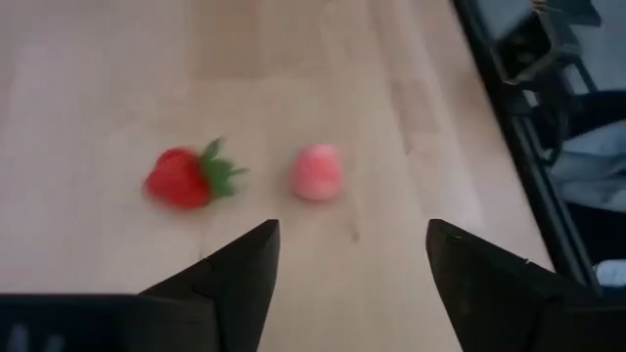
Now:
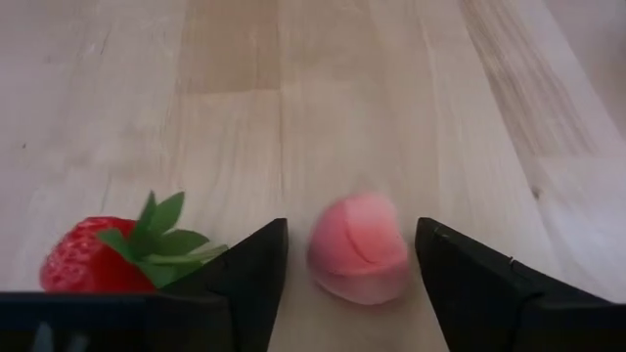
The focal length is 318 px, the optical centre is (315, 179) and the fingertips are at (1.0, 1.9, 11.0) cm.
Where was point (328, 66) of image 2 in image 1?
[293, 67]
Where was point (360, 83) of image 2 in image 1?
[313, 81]
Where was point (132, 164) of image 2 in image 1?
[169, 120]
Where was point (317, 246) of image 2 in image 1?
[295, 169]
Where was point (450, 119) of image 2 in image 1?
[365, 109]
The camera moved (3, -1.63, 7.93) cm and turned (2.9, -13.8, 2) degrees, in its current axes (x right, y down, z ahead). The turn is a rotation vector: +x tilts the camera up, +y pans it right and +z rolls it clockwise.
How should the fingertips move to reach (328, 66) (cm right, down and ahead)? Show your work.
Same point in image 1: (293, 67)
Lens distortion: small
Corrected for the turn = (293, 67) rotated by (-2.9, 13.8, -2) degrees = (366, 83)
Disparity in x = 366 - 328 = 38 px
Pixels from centre = 366 - 315 = 51 px
Depth = (focal length · move right - pixels from centre · move ahead) / disparity = (318 · 3 - 51 · 7.93) / 38 = (954 - 404.43) / 38 = 549.57 / 38 = 14.5 cm
Right of the camera = (x - centre x) · depth / focal length = (328 - 315) · 14.5 / 318 = 0.6 cm
Down from the camera = (y - centre y) · depth / focal length = (66 - 179) · 14.5 / 318 = -5.2 cm
Offset = (right, down, depth) - fingertips = (0.6, -5.2, 14.5) - (1.0, 1.9, 11.0) = (-0.4, -7.1, 3.5) cm
Between the fingers? no
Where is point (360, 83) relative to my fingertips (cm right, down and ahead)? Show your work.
Same point in image 1: (313, 81)
Lens distortion: small
Corrected for the turn = (313, 81) rotated by (-2.9, 13.8, -2) degrees = (387, 95)
Disparity in x = 387 - 360 = 27 px
Pixels from centre = 387 - 315 = 72 px
Depth = (focal length · move right - pixels from centre · move ahead) / disparity = (318 · 3 - 72 · 7.93) / 27 = (954 - 570.96) / 27 = 383.04 / 27 = 14.2 cm
Right of the camera = (x - centre x) · depth / focal length = (360 - 315) · 14.2 / 318 = 2.0 cm
Down from the camera = (y - centre y) · depth / focal length = (83 - 179) · 14.2 / 318 = -4.3 cm
Offset = (right, down, depth) - fingertips = (2.0, -4.3, 14.2) - (1.0, 1.9, 11.0) = (1.0, -6.2, 3.2) cm
Between the fingers? no
